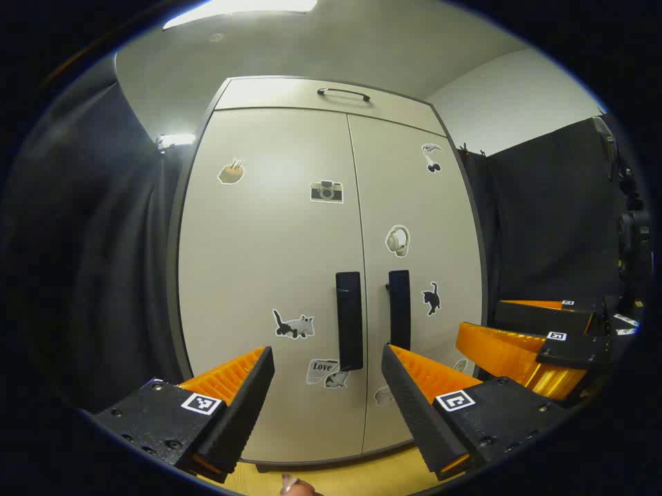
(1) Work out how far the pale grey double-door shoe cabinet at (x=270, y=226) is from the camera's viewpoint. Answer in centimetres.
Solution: Around 27.9 centimetres.
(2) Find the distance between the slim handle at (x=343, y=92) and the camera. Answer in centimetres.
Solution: Somewhere near 36.5 centimetres.
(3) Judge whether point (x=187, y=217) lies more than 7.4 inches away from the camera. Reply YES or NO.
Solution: YES
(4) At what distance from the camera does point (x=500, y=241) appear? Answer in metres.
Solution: That's 0.946 metres.
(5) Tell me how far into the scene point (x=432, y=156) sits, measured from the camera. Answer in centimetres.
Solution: Around 37.1 centimetres.
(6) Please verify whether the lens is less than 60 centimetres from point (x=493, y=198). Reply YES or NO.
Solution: NO
